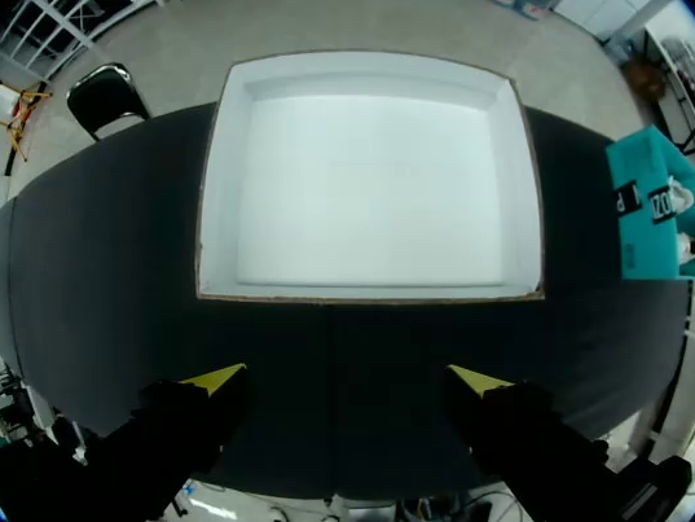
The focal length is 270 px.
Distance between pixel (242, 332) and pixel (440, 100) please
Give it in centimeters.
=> 44.8 cm
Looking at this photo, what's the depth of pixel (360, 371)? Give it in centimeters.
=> 34.6 cm
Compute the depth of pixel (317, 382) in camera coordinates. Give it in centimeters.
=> 34.6 cm
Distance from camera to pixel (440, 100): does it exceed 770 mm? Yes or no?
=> No
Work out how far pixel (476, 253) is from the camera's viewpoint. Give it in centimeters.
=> 34.6 cm
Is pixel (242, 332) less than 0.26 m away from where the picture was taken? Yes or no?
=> No
